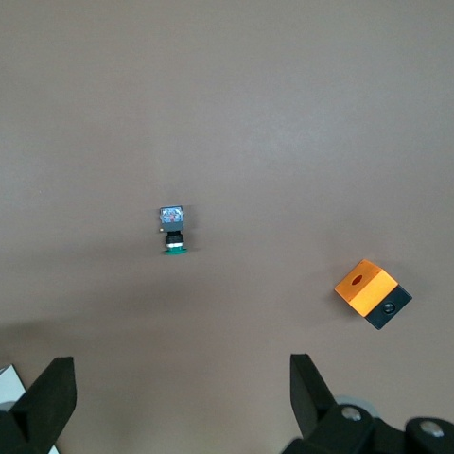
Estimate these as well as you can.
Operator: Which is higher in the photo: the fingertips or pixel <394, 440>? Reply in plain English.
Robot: In the photo, the fingertips appear higher than pixel <394, 440>.
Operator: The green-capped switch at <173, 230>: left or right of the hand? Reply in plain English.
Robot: Measured against the claw, the green-capped switch at <173, 230> lies left.
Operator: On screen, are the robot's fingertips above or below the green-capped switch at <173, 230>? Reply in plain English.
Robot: In the photo, the robot's fingertips are below the green-capped switch at <173, 230>.
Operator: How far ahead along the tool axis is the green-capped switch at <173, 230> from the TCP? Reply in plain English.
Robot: The axial distance from the jaws to the green-capped switch at <173, 230> is 432 millimetres.
